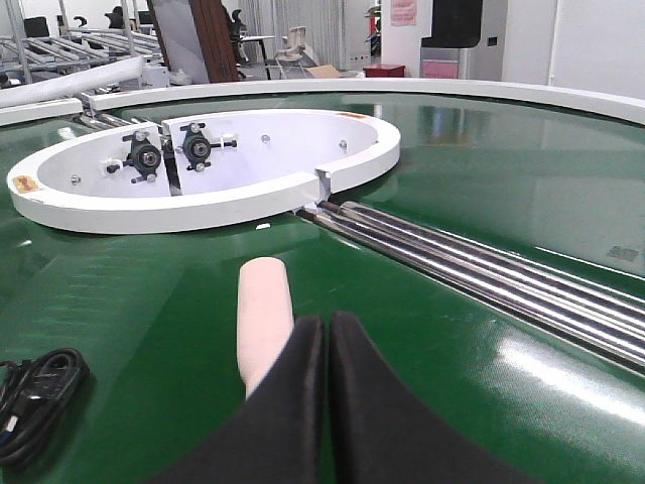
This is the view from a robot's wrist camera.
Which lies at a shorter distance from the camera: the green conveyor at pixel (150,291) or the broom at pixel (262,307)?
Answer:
The broom is in front.
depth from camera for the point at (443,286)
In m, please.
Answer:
It's roughly 0.467 m from the lens.
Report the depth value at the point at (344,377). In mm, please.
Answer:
The camera is 89 mm from the point at (344,377).
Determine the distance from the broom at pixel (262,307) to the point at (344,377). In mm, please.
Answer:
Estimated: 261 mm.
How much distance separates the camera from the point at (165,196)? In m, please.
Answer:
Its depth is about 1.091 m.
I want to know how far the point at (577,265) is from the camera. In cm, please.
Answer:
It's roughly 49.3 cm from the lens.
